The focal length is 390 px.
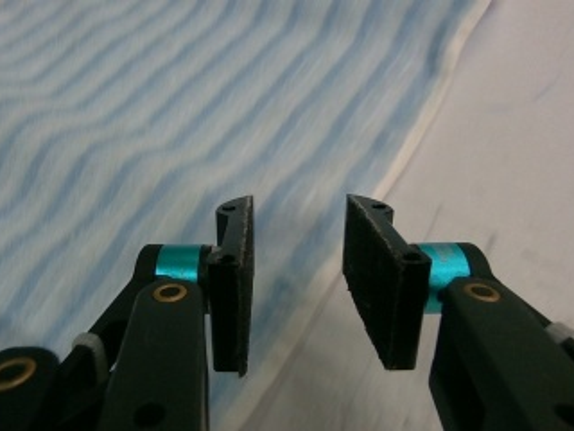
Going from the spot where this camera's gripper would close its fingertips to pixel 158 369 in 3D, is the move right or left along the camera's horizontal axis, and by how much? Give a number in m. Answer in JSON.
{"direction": "left", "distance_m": 0.018}

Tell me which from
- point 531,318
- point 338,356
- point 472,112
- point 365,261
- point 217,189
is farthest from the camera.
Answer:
point 472,112

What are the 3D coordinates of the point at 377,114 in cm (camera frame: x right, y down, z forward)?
(3.9, -4.4, 17.1)

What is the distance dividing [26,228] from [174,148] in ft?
0.212

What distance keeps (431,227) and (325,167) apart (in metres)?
0.045

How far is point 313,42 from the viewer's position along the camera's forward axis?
0.653 feet

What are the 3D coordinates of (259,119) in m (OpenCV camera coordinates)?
(-0.012, -0.042, 0.170)

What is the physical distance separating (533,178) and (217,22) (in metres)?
0.170

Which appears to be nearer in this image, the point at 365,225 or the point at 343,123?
the point at 365,225

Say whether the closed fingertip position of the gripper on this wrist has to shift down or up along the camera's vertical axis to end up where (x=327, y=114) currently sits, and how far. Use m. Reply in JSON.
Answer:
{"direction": "up", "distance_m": 0.053}

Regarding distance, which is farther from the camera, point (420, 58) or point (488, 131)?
point (420, 58)

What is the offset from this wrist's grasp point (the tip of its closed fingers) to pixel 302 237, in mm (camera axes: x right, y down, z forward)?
(4, -1, 26)

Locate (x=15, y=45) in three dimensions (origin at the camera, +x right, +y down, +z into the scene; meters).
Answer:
(-0.149, -0.093, 0.202)

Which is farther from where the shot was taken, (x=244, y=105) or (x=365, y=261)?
(x=244, y=105)

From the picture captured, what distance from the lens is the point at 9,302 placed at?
0.124 m

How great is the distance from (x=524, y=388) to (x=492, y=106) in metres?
0.153

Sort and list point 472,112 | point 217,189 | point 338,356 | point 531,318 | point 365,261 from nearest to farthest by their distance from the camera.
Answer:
point 531,318 < point 365,261 < point 338,356 < point 217,189 < point 472,112

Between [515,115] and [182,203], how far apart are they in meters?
0.143

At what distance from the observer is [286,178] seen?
0.153 m

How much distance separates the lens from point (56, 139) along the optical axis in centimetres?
16.2

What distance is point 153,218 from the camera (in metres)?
0.143

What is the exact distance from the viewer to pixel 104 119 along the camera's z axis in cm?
17.0

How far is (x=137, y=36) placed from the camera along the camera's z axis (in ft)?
0.670

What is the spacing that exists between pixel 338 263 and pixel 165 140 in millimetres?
89

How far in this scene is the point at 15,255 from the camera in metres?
0.133

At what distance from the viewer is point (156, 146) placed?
16.2cm

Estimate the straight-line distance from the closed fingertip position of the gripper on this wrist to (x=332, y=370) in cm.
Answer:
3.9
